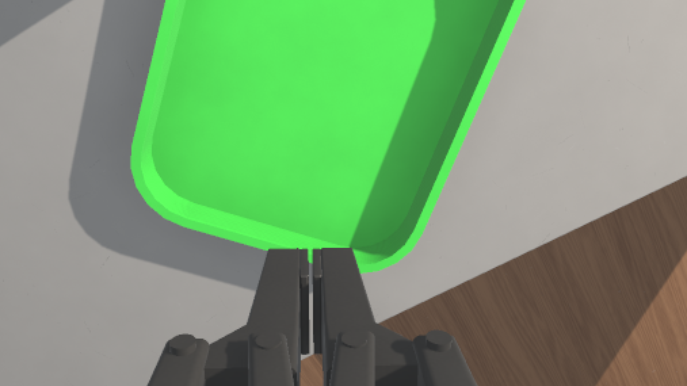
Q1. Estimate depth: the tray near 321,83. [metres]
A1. ~0.385 m.

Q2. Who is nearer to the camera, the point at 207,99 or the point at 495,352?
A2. The point at 207,99.

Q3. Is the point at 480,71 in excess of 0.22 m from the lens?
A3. Yep.

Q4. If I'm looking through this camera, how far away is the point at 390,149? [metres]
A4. ~0.406 m.

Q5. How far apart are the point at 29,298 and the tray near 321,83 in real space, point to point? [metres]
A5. ~0.287 m.

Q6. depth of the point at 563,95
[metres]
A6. ~0.402 m.

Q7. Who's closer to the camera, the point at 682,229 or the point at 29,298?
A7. The point at 29,298.

